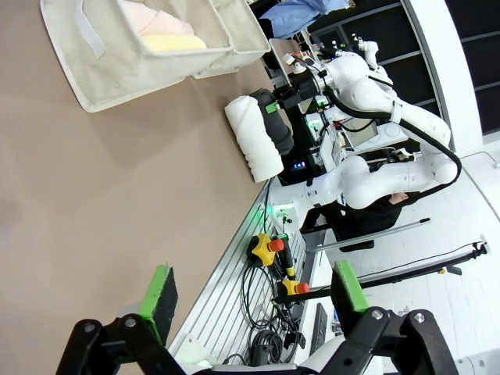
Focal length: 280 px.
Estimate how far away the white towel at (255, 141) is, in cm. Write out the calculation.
Actual size ≈ 20.6 cm
Edge pixels: (237, 98), (270, 177)
Size in pixels = √((270 − 237)² + (177 − 98)²) = 86 px
Depth = focal length × actual size / size in pixels = 280 × 20.6 / 86 = 67.1 cm
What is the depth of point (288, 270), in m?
1.01
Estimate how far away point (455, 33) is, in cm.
282.5
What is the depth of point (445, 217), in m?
3.01
